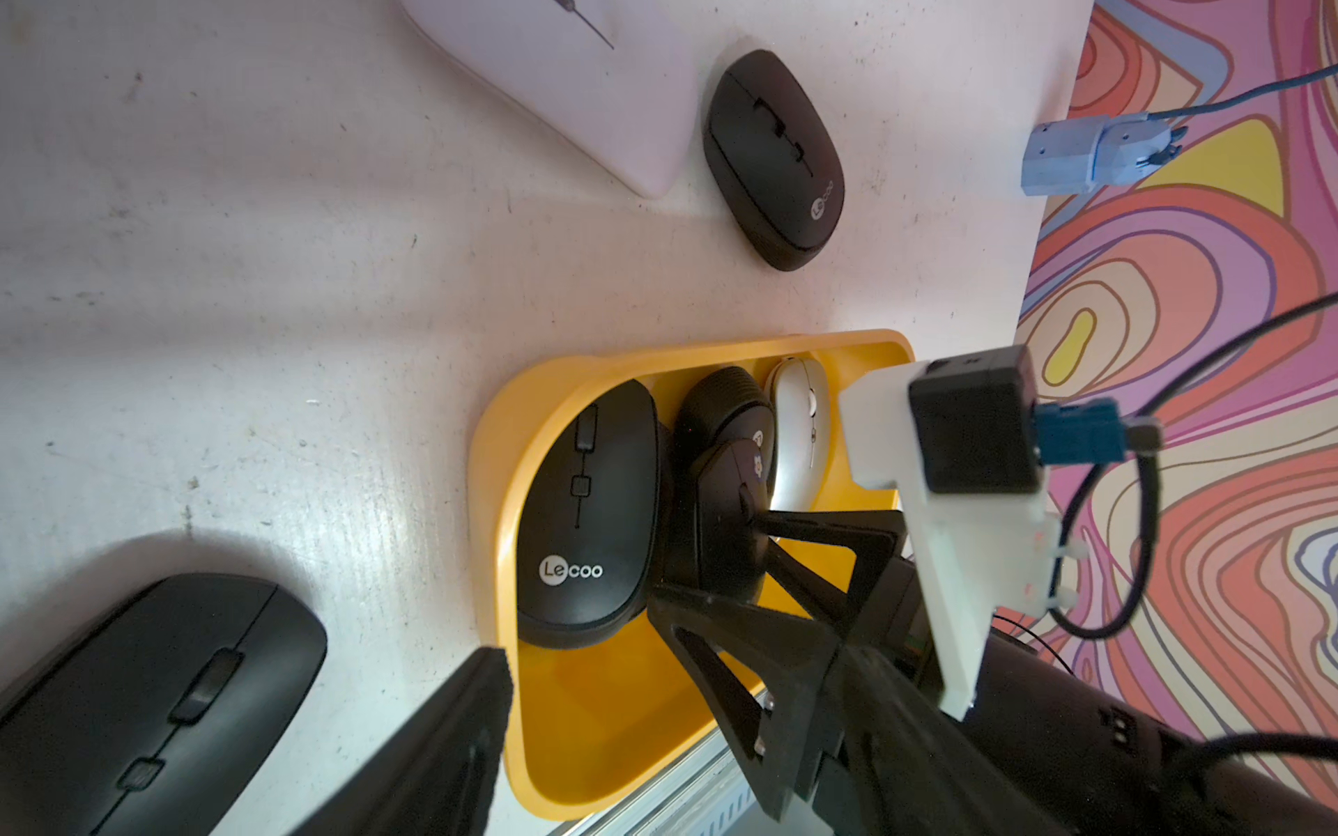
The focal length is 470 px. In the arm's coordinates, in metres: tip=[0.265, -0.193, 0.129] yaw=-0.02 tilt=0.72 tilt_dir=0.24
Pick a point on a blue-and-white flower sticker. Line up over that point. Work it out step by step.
Blue-and-white flower sticker: at (759, 467)
Going straight down, the gripper lands at: (518, 522)
Error right in the picture ≈ 0.121 m
Error up in the picture ≈ -0.017 m, after correcting for the viewing angle (in raw pixels, the point is above the landing spot)
Picture right, in the arm's axes = (cos(yaw), sin(yaw)) = (cos(-0.02), sin(-0.02)) = (1.000, -0.020)
Picture up, in the arm's axes = (-sin(yaw), cos(yaw)) = (0.020, 1.000)
Move = error right × picture right + error up × picture up = 0.121 × (1.000, -0.020) + (-0.017) × (0.020, 1.000) = (0.121, -0.019) m
Target = tip + move = (0.265, -0.193) + (0.121, -0.019) = (0.386, -0.212) m
Distance to move = √(0.121² + (-0.019)²) = 0.122 m
Lined up to begin with (within 0.02 m)? 0.122 ≥ 0.02, so no
